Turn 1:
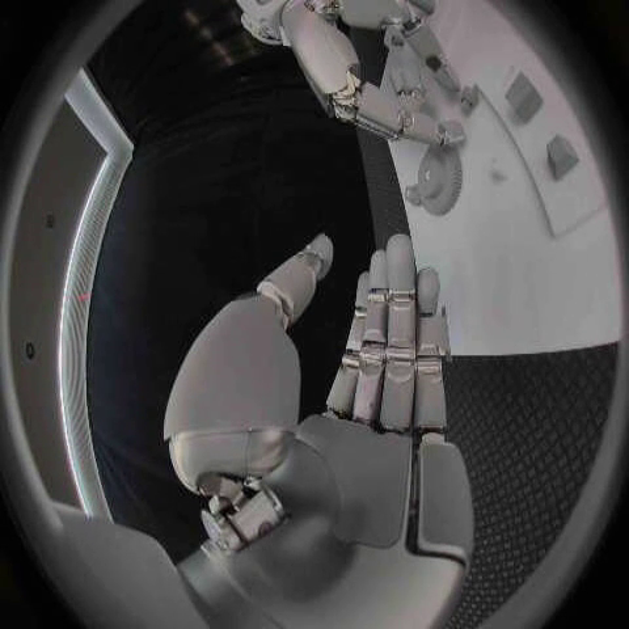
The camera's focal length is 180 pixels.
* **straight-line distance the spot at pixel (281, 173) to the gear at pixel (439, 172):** 787 millimetres
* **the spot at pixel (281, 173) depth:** 728 millimetres
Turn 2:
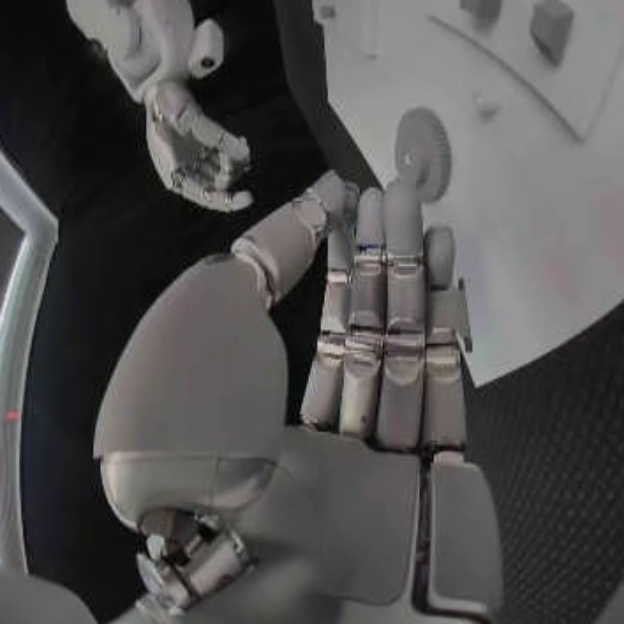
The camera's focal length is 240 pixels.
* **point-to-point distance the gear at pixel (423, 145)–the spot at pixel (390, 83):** 68 millimetres
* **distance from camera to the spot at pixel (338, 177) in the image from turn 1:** 716 millimetres
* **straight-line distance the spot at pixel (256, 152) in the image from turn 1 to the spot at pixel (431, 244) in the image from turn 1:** 953 millimetres
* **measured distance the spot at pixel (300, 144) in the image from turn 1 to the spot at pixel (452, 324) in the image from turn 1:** 943 millimetres
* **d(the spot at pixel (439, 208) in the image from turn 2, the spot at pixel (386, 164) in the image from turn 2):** 79 millimetres
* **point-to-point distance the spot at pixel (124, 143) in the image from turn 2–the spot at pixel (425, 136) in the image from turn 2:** 1740 millimetres
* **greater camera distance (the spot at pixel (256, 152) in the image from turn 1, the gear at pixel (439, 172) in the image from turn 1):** The spot at pixel (256, 152) in the image from turn 1
